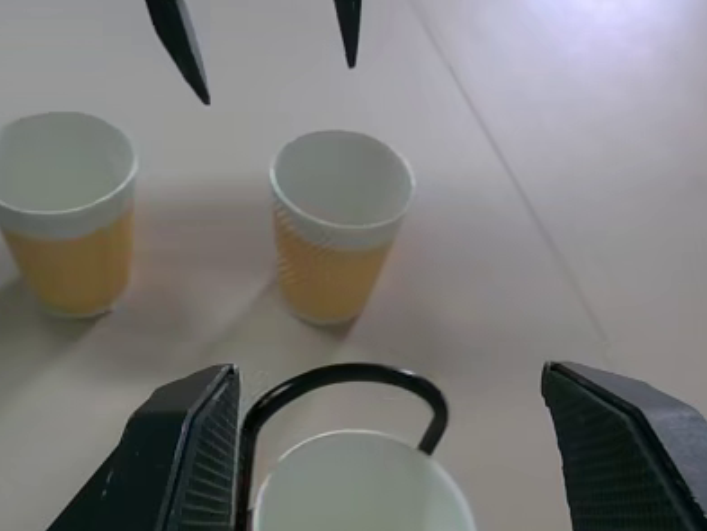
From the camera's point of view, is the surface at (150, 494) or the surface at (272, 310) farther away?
The surface at (272, 310)
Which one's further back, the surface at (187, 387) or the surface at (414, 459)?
The surface at (414, 459)
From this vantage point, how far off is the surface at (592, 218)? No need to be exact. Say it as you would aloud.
Fifty centimetres
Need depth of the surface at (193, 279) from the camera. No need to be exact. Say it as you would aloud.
Forty centimetres
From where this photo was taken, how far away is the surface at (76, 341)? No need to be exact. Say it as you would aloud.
Thirty-six centimetres
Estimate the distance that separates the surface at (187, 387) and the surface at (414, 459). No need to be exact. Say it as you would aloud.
Seventeen centimetres
